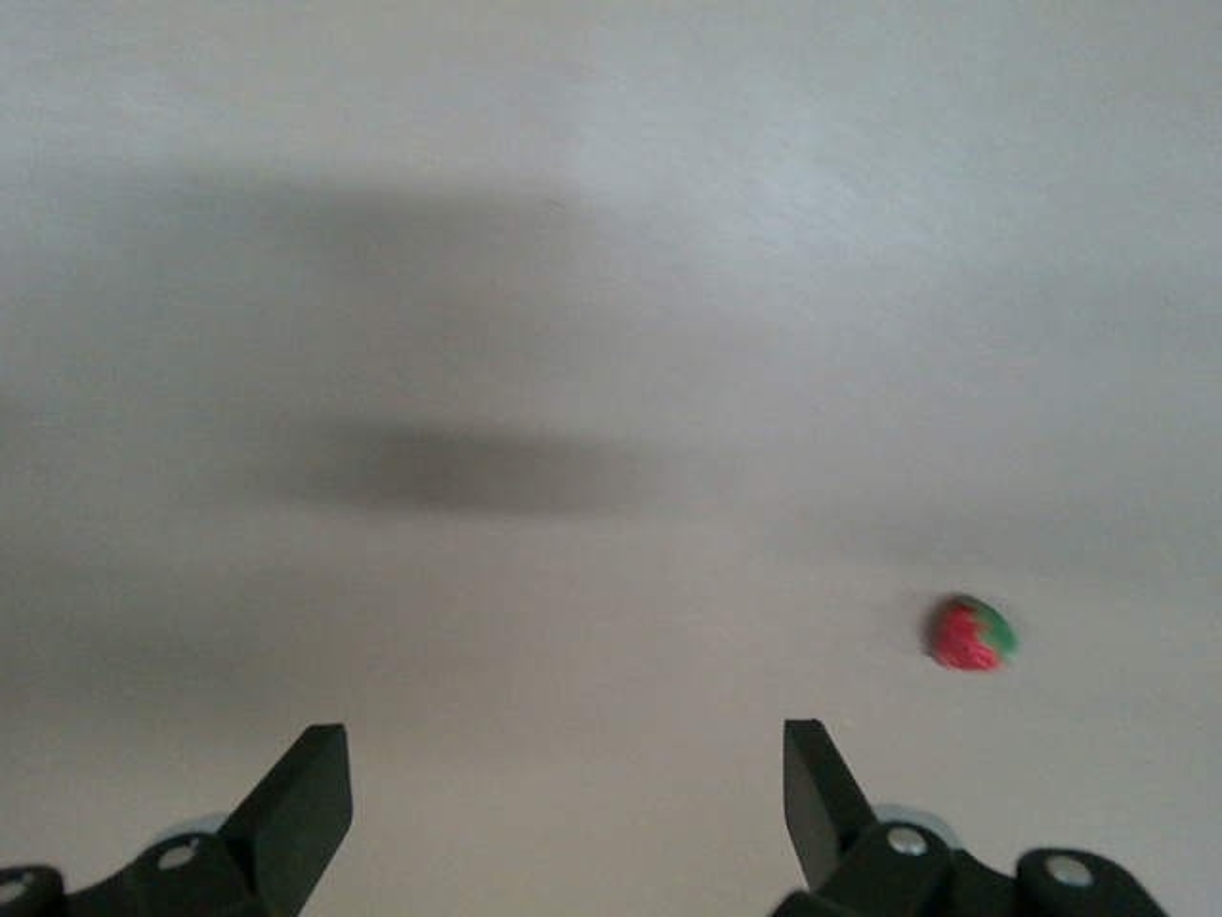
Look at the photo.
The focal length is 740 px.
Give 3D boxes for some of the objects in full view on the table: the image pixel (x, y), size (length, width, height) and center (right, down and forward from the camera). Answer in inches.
1. red toy strawberry: [970, 635]; [1.4, 0.9, 1.0]; [6.5, 3.1, 13.2] in

